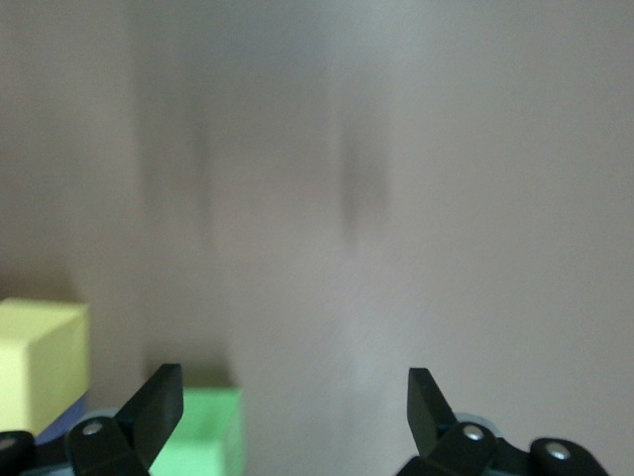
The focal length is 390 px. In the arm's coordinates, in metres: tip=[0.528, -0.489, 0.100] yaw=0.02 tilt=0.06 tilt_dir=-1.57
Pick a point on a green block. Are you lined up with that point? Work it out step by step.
Green block: pixel (205, 445)
Going straight down, the gripper lands at: (305, 308)
Gap right in the picture ≈ -0.056 m
Gap up in the picture ≈ -0.060 m
Picture right, in the arm's axes = (cos(yaw), sin(yaw)) = (cos(0.02), sin(0.02)) = (1.000, 0.020)
Picture up, in the arm's axes = (-sin(yaw), cos(yaw)) = (-0.020, 1.000)
Move = gap right × picture right + gap up × picture up = -0.056 × (1.000, 0.020) + (-0.060) × (-0.020, 1.000) = (-0.055, -0.061) m
Goal = tip + move = (0.528, -0.489) + (-0.055, -0.061) = (0.473, -0.550) m
Length of the move = √((-0.055)² + (-0.061)²) = 0.082 m
Lined up (within 0.02 m)? 0.082 ≥ 0.02, so no
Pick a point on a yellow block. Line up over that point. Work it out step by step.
Yellow block: pixel (45, 359)
Going straight down, the gripper lands at: (305, 308)
Gap right in the picture ≈ -0.157 m
Gap up in the picture ≈ -0.016 m
Picture right, in the arm's axes = (cos(yaw), sin(yaw)) = (cos(0.02), sin(0.02)) = (1.000, 0.020)
Picture up, in the arm's axes = (-sin(yaw), cos(yaw)) = (-0.020, 1.000)
Move = gap right × picture right + gap up × picture up = -0.157 × (1.000, 0.020) + (-0.016) × (-0.020, 1.000) = (-0.157, -0.019) m
Goal = tip + move = (0.528, -0.489) + (-0.157, -0.019) = (0.371, -0.508) m
Length of the move = √((-0.157)² + (-0.019)²) = 0.158 m
Lined up before the move (within 0.02 m)? 0.158 ≥ 0.02, so no
